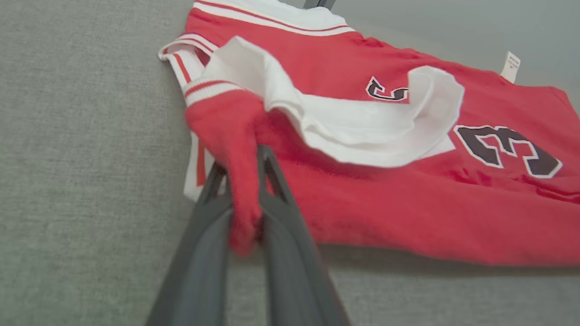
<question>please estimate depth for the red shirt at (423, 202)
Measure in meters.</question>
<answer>It's about 0.176 m away.</answer>
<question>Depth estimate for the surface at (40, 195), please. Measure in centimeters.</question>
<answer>That's 12.5 cm.</answer>
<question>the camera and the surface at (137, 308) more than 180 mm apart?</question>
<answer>No.</answer>
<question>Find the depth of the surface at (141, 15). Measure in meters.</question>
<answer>The camera is 0.237 m from the surface at (141, 15).</answer>
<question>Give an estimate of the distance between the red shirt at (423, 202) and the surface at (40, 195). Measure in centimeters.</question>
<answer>18.2 cm or so.</answer>
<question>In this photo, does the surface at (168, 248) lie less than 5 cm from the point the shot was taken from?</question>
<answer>No.</answer>
